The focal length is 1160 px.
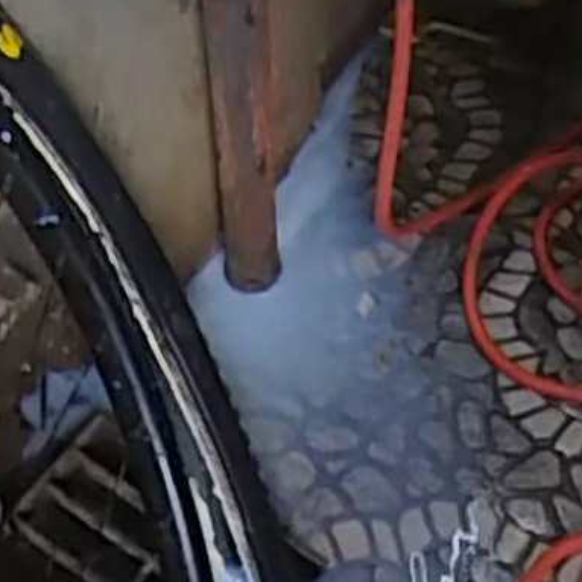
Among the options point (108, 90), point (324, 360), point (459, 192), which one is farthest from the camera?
point (459, 192)

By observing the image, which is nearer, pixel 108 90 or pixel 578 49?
pixel 108 90

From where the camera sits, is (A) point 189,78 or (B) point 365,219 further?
(B) point 365,219

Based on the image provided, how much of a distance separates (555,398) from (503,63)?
38.1cm

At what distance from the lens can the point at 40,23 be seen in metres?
0.659

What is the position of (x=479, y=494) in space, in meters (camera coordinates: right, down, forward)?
(0.131, 0.140, 0.812)

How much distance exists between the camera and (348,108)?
3.436 ft

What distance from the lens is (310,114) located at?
1.030m

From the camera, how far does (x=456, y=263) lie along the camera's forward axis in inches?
37.37

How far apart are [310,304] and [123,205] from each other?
270 mm

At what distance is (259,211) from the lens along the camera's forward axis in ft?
2.856

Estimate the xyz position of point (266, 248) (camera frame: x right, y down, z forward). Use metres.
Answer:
(-0.019, -0.034, 0.904)

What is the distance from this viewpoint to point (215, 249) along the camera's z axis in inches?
36.60

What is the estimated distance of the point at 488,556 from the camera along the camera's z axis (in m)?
0.781

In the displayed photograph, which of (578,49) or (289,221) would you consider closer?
(289,221)

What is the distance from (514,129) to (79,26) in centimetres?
48.3

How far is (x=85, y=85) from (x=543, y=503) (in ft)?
1.360

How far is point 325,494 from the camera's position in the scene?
82.1cm

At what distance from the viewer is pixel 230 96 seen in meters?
0.767

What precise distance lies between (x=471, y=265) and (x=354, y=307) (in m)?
0.098

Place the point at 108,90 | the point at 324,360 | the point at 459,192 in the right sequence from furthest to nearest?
the point at 459,192 → the point at 324,360 → the point at 108,90

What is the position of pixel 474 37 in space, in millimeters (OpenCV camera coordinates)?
(179, -247, 1110)

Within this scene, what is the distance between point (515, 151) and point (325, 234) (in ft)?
0.639
